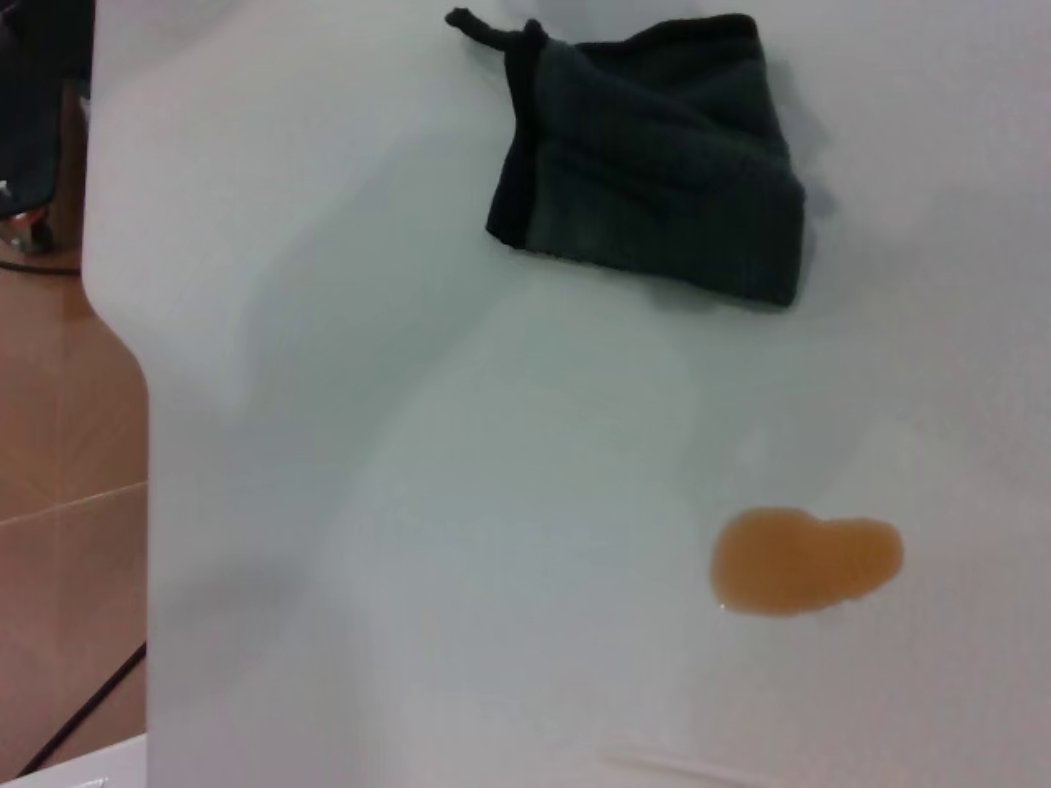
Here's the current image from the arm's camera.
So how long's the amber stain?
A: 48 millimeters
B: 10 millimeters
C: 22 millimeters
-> A
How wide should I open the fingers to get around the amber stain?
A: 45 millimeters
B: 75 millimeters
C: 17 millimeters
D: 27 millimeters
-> D
